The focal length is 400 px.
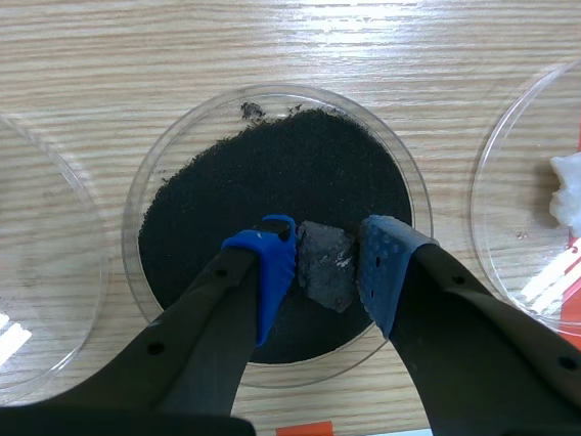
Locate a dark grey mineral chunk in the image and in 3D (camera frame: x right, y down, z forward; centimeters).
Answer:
[324,267], at (1.3, 1.8, 14.8)

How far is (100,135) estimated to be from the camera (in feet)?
0.387

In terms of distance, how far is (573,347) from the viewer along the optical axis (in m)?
0.078

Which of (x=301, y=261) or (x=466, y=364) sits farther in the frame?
(x=301, y=261)

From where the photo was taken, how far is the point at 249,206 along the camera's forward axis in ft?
0.407

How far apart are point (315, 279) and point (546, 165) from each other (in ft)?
0.286

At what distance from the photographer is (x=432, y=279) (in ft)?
0.345

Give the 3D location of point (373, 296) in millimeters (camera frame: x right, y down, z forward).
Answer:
(29, 27, 140)

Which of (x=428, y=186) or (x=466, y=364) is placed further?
(x=428, y=186)

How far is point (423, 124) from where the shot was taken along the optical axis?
12.9cm

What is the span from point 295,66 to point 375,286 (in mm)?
76

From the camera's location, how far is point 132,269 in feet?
0.408

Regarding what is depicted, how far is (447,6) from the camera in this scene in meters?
0.124

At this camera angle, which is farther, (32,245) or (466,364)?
(32,245)

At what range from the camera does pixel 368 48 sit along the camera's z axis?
0.404 feet

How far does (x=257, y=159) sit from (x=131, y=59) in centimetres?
4.6

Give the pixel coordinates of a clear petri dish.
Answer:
(171, 155)

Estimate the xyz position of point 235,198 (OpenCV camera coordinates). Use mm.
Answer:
(-17, -6, 123)

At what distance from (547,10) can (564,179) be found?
5.3cm
